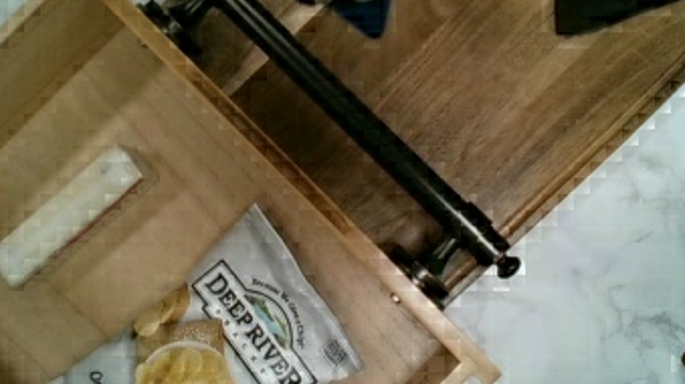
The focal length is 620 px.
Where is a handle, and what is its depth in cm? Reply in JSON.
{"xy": [346, 112], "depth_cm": 38.8}
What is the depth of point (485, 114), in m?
0.45
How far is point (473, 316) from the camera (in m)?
0.45
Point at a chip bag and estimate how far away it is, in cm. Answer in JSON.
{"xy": [215, 354], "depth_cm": 40.1}
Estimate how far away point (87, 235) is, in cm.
44.2
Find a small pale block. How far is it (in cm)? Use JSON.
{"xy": [63, 217], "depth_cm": 41.8}
